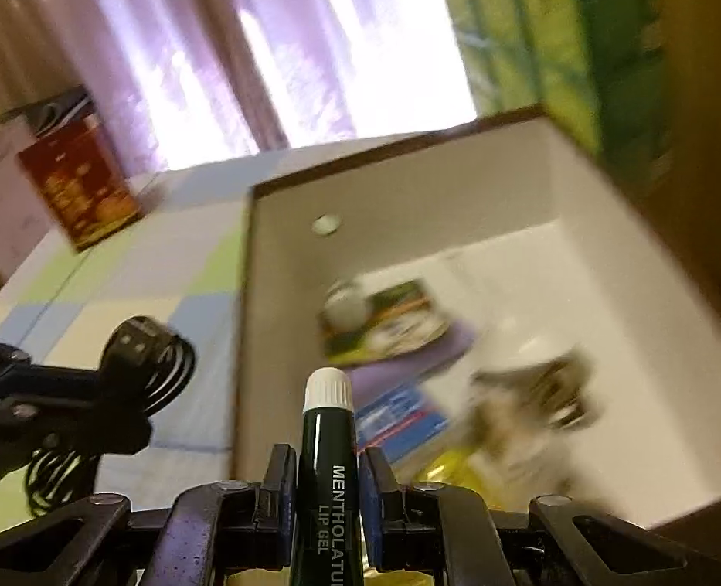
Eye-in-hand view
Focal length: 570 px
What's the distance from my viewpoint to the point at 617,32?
0.39 m
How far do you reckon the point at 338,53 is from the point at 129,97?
0.69 m
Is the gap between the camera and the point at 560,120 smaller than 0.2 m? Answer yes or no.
no
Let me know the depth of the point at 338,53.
1.51 m
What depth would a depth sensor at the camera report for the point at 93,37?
1.53 m
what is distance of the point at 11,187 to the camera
1.30 m
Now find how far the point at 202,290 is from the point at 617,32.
0.46 m
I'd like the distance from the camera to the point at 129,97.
1.67 m
